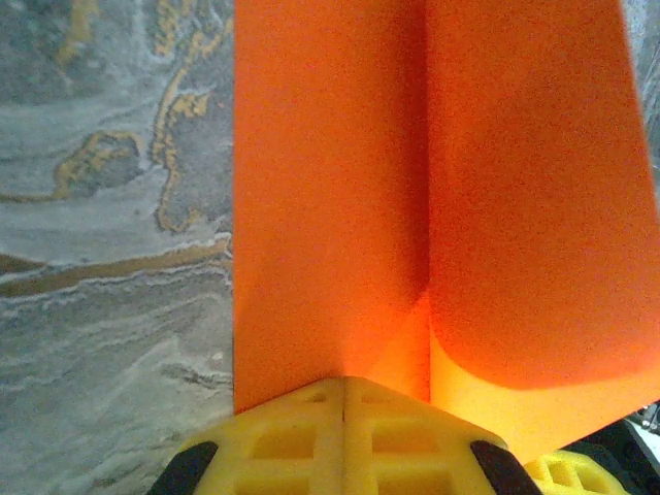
1. What is the depth value of the paper at (330, 206) (cm)? Just the number.
7.6
2. Camera distance of pixel (405, 341) (cm)? Just the number.
10.4
3. So how far away from us is pixel (288, 308) in this picture (cm)? Just the number.
7.6
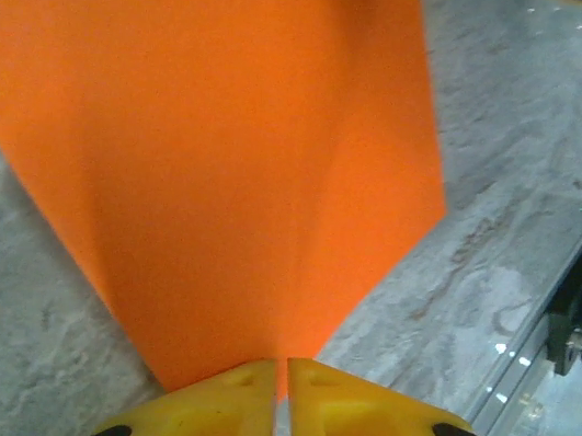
4. What is the depth value of the sheet at (226, 155) (cm)? Just the number.
7.9
5. Camera distance of pixel (152, 264) (cm)? Just the number.
7.4
6. So how far away from us is pixel (83, 289) in this picture (cm)? Just the number.
6.7
